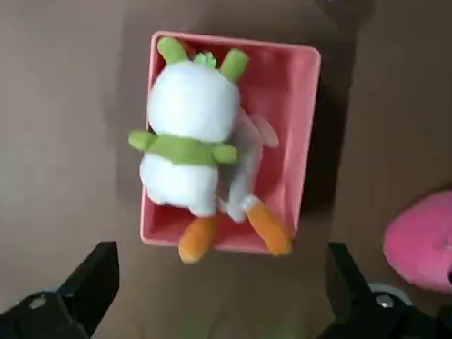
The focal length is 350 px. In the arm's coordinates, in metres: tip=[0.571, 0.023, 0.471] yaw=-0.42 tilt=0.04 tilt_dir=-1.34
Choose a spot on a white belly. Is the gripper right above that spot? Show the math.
White belly: at (186, 186)
Going straight down, the gripper lands at: (232, 125)
Error right in the image ≈ -0.062 m
Error up in the image ≈ -0.077 m
Image right, in the arm's axes = (cos(yaw), sin(yaw)) = (cos(-0.42), sin(-0.42)) = (0.913, -0.408)
Image up, in the arm's axes = (-sin(yaw), cos(yaw)) = (0.408, 0.913)
Move = error right * image right + error up * image up = -0.062 * (0.913, -0.408) + (-0.077) * (0.408, 0.913) = (-0.088, -0.045) m
Target = tip + move = (0.571, 0.023) + (-0.088, -0.045) = (0.483, -0.022) m
Length of the move = sqrt((-0.088)^2 + (-0.045)^2) = 0.099 m
Lined up (within 0.02 m)? 0.099 >= 0.02, so no
